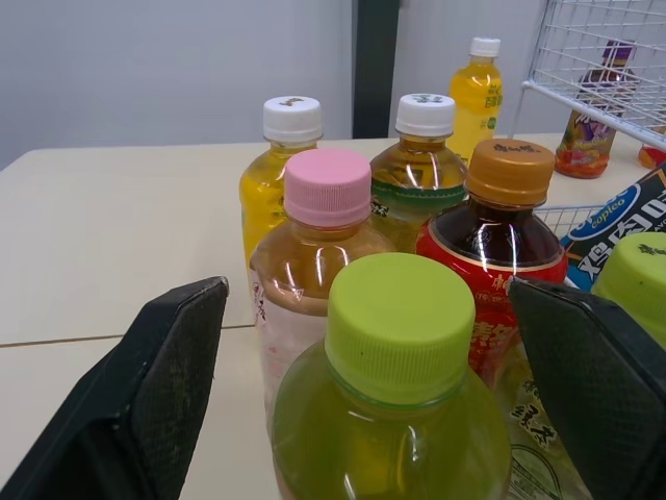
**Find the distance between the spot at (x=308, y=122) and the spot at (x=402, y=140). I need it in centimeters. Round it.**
about 5 centimeters

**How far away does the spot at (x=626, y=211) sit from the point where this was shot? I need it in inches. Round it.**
about 10 inches

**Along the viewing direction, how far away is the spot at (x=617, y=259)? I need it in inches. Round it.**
about 4 inches

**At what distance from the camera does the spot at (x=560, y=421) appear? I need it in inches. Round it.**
about 3 inches

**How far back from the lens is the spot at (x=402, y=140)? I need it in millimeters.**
about 215 millimeters

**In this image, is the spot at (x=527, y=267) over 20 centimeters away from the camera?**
no

